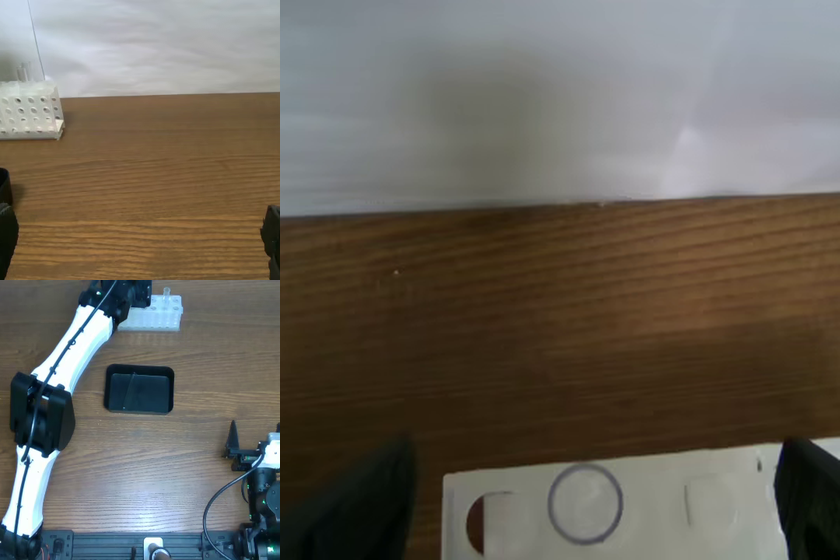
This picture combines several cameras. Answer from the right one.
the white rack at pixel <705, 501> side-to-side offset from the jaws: Right 3.1 cm
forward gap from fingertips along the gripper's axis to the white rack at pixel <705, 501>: 3.3 cm
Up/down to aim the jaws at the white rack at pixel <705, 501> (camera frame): Down
